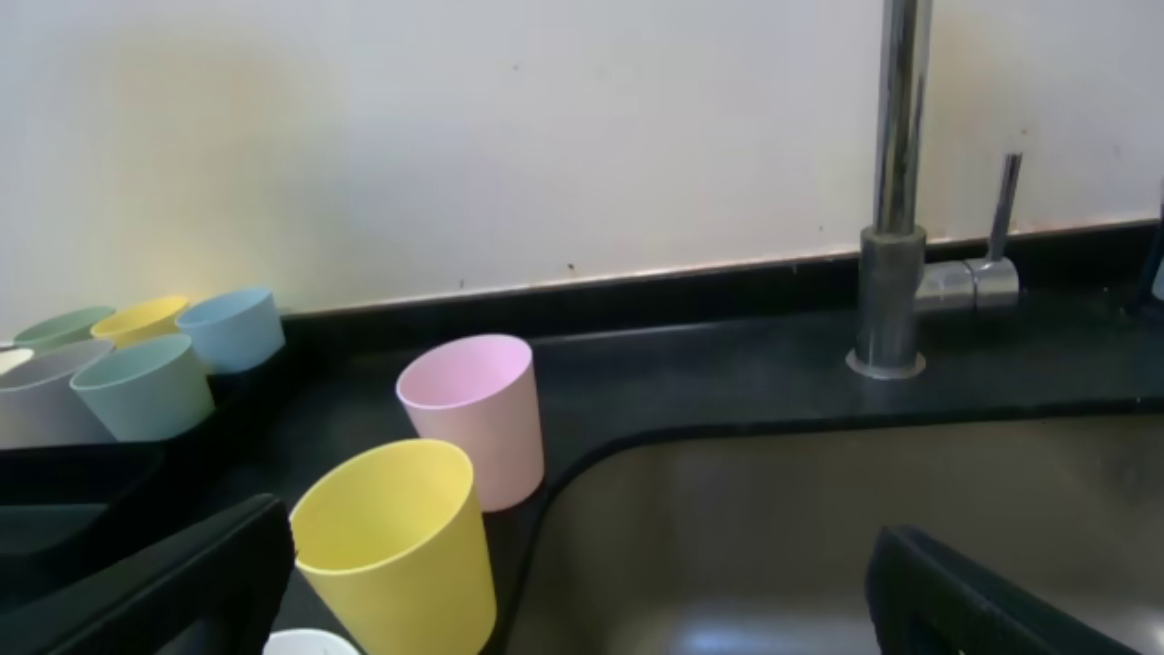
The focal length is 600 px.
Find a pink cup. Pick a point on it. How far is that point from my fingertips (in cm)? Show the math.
Where the fingertips would meet: at (580, 516), depth ≈ 9.9 cm
Pink cup: at (477, 417), depth ≈ 30.5 cm
Ahead = object depth - fingertip depth = 30.5 - 9.9 = 20.6 cm
Right of the fingertips ≈ -5.2 cm
Down from the fingertips ≈ 1.3 cm
Distance = √(ahead² + right² + down²) = √(20.6² + (-5.2)² + 1.3²) = 21.3 cm
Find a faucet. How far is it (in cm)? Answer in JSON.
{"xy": [890, 182], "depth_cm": 35.0}
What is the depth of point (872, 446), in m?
0.365
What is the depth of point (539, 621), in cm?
30.8
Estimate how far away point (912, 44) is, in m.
0.318
